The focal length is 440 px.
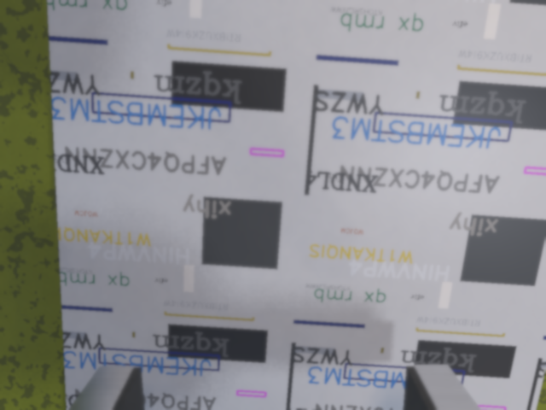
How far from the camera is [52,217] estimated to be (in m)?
0.151

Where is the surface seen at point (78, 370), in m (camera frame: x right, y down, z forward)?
(-0.062, 0.052, 0.141)

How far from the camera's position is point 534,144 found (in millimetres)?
124

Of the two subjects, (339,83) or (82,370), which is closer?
(339,83)

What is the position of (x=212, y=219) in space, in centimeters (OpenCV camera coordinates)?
(-1.8, 0.4, 12.9)

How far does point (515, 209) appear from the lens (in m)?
0.128

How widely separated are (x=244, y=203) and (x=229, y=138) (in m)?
0.019

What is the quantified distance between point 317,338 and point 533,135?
0.281 ft

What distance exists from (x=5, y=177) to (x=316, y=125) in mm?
105

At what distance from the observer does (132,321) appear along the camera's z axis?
137mm

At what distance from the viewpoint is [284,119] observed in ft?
0.402

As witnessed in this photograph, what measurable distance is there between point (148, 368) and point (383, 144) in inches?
3.92

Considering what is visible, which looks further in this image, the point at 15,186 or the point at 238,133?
the point at 15,186

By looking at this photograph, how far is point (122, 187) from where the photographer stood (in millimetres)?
127

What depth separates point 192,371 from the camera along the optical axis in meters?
0.141

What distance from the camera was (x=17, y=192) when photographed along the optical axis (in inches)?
5.86

